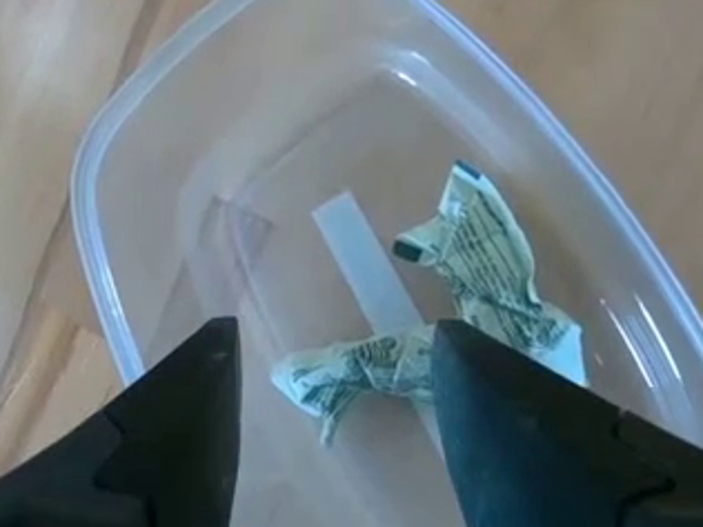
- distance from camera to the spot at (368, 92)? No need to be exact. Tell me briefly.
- Approximately 0.18 m.
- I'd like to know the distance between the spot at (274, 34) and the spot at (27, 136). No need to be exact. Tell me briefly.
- Estimated: 0.09 m.
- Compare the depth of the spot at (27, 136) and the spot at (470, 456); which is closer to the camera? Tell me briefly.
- The spot at (470, 456), it seems.
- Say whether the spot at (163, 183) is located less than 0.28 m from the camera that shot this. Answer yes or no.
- yes
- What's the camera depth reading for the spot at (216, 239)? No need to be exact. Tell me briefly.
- Depth: 0.19 m.
